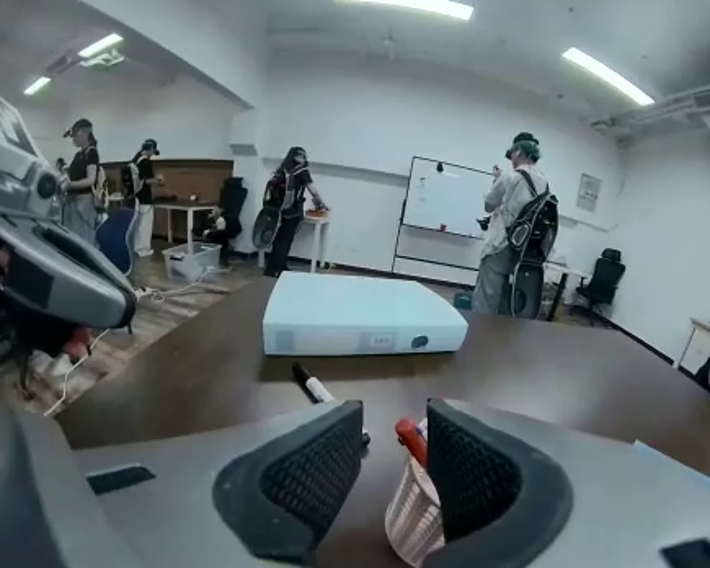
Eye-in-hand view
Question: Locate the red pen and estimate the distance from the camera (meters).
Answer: <408, 436>, 0.13 m

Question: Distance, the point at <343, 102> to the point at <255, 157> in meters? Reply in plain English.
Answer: Estimated: 1.40 m.

